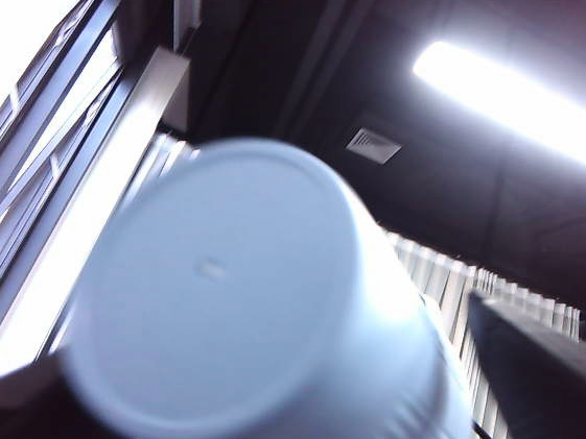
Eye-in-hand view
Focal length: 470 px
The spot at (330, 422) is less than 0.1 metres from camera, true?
Yes

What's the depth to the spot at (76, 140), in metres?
2.430 metres

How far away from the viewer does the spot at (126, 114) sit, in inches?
96.3 inches

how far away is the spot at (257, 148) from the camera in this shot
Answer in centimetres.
8.5 centimetres

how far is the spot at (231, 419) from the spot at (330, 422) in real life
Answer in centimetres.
1.5 centimetres

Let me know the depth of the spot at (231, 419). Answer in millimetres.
66 millimetres

